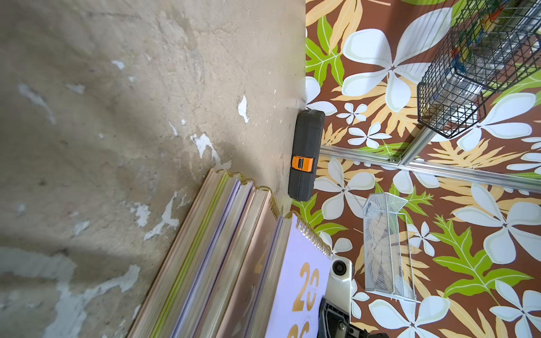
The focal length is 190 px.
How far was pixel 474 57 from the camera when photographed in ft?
0.947

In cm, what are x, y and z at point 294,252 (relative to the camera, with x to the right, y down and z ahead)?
(1.8, 5.9, 14.2)

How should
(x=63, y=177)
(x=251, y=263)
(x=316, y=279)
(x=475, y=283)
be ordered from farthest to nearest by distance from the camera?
(x=475, y=283), (x=316, y=279), (x=251, y=263), (x=63, y=177)

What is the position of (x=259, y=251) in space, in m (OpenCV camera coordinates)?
(-0.008, 0.058, 0.142)

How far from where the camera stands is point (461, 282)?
563mm

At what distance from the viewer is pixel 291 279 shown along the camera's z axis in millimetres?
139

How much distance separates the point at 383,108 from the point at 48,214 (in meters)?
0.705

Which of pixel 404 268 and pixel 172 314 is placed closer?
pixel 172 314

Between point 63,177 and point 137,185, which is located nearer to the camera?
point 63,177

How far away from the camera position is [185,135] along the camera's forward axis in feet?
0.427

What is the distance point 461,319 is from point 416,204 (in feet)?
1.042

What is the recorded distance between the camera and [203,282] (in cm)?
12.2

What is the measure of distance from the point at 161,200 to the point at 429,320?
774mm

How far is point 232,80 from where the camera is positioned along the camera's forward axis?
0.575ft

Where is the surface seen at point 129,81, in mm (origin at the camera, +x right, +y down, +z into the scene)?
(-66, -39, 89)

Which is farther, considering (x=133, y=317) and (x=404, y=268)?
(x=404, y=268)

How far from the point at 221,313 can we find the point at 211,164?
0.334 feet

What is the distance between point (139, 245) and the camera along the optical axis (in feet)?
0.363

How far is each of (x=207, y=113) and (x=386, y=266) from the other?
2.301 feet

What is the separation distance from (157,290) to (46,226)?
0.253 feet

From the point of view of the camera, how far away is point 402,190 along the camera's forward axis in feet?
2.368

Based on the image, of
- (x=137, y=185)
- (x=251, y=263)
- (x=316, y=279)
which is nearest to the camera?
(x=137, y=185)

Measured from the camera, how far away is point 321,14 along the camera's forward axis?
0.431m
